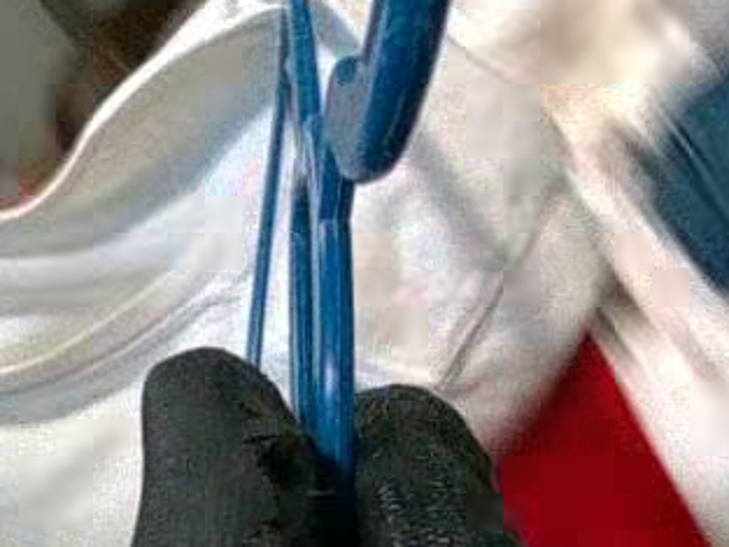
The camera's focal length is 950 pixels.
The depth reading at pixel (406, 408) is 87 millimeters.
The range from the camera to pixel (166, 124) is 231 millimeters.
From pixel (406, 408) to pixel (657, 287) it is 210 millimeters.
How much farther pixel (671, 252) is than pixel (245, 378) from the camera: 204 millimeters.
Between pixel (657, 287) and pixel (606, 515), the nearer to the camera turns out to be pixel (606, 515).
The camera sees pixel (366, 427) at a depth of 85 millimeters.
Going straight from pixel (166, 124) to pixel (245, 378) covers 158 millimeters.
